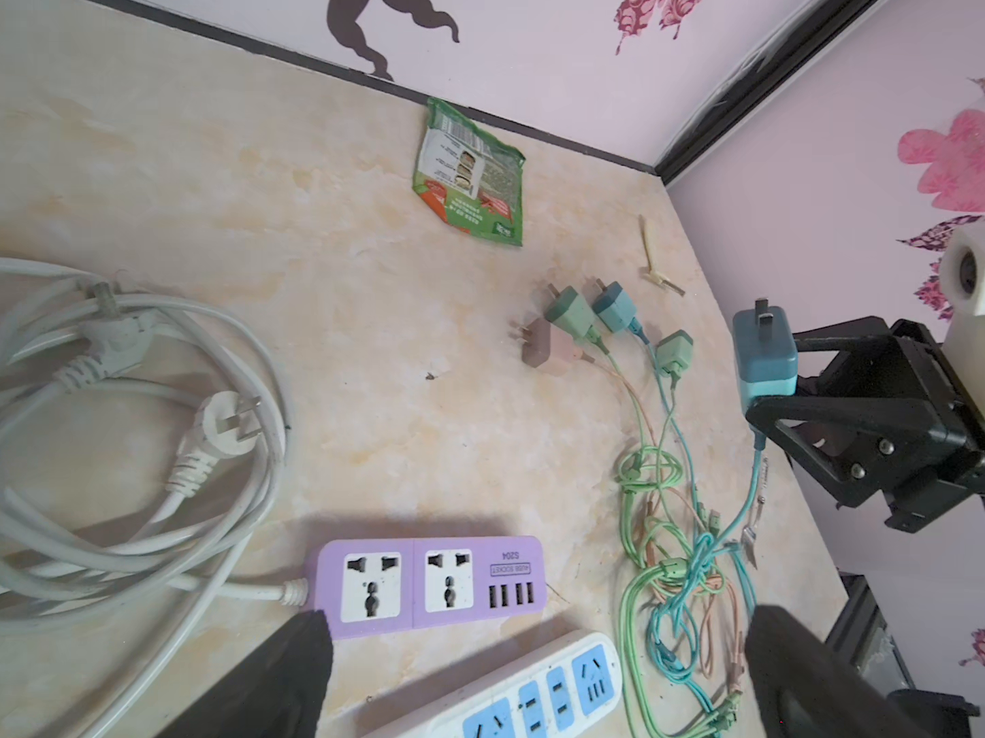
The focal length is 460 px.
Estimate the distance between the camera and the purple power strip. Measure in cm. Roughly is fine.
~27 cm

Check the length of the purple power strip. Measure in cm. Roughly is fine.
~16 cm

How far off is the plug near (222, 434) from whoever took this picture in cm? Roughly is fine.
~25 cm

